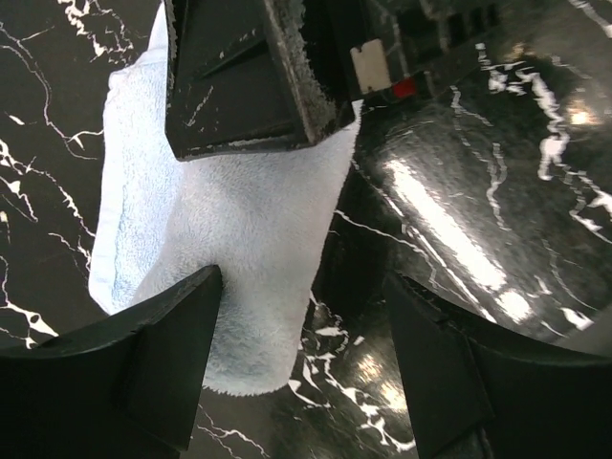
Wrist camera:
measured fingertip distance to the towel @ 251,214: 1.3 inches.
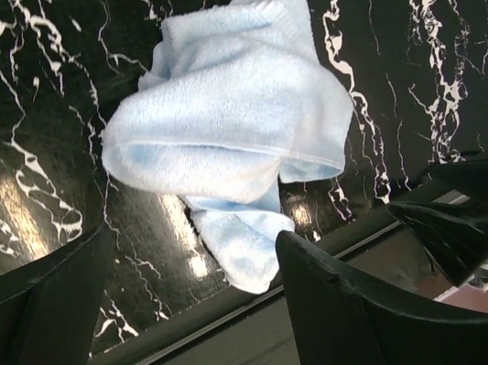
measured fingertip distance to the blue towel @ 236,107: 6.4 inches.
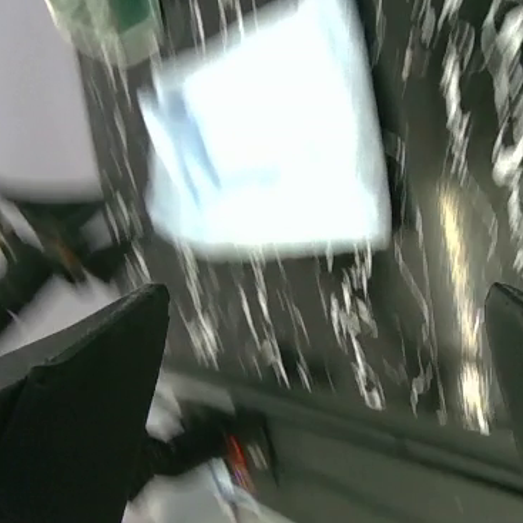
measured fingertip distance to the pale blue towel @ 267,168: 13.7 inches.
